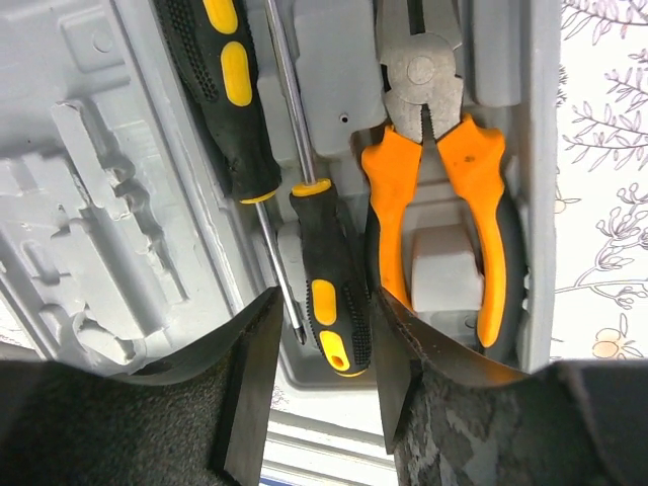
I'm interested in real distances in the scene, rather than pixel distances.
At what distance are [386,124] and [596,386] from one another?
4.57 inches

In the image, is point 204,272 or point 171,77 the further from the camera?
point 204,272

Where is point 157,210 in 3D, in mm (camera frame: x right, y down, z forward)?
(-77, -17, 179)

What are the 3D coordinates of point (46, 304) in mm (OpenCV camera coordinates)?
(-153, 31, 214)

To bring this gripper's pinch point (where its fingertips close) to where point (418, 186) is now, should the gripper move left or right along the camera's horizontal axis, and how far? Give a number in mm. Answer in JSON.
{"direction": "right", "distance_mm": 35}

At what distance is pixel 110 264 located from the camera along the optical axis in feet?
0.62

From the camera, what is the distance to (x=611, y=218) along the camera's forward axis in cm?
15.2

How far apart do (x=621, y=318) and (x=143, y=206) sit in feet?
0.71

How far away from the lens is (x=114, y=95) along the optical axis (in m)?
0.16

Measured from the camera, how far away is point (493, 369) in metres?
0.07

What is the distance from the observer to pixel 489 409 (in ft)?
0.15

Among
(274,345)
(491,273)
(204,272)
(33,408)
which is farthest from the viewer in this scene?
(204,272)

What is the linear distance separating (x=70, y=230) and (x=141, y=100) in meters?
0.08

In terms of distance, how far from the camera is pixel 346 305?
155 millimetres

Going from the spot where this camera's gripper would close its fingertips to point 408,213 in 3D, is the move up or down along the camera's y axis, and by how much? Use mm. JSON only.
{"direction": "up", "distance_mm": 32}

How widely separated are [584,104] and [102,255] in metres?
0.21

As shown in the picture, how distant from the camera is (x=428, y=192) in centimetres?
15.0

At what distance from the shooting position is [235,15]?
122mm

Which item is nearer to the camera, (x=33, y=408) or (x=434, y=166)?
(x=33, y=408)

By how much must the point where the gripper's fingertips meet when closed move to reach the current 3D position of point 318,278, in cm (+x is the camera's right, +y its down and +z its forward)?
(-0.3, -0.7, 0.3)

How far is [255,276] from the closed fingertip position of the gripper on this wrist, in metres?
0.04

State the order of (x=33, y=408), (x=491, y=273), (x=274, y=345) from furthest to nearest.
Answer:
(x=491, y=273) → (x=274, y=345) → (x=33, y=408)

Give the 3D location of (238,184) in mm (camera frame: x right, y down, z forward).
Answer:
(-33, -23, 147)

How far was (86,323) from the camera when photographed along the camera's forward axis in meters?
0.21

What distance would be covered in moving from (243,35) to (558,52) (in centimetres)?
9.5

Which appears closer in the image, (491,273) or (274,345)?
(274,345)

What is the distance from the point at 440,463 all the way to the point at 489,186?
9.3cm
